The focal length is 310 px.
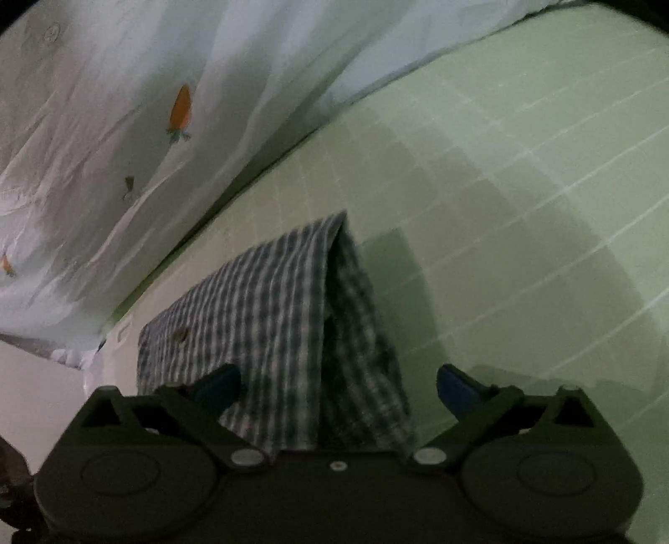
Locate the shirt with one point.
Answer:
(268, 318)

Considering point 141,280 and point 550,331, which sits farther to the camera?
point 141,280

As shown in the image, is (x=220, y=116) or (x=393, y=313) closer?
(x=393, y=313)

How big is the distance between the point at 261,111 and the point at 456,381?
38.4 centimetres

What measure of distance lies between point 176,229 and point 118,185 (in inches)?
4.96

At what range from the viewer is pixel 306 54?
0.984 ft

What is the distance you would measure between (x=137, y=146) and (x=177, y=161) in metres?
0.07

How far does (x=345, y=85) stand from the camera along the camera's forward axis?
14.12 inches

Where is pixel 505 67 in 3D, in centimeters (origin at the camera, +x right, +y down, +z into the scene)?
(16.7, -23.0, 23.0)

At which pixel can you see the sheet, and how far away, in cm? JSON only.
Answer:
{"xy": [105, 147], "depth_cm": 29.7}

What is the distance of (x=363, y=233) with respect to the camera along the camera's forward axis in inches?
9.37

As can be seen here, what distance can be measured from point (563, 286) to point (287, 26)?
0.37 meters

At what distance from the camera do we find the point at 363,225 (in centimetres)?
24.2

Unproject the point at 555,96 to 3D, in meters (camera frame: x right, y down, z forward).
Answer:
(0.182, -0.167, 0.184)

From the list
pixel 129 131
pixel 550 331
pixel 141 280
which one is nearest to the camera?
pixel 550 331

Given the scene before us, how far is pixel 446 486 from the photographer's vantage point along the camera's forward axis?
47 millimetres

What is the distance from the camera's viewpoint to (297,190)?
12.56 inches

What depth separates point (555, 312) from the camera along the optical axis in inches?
5.34

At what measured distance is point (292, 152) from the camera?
0.37 m
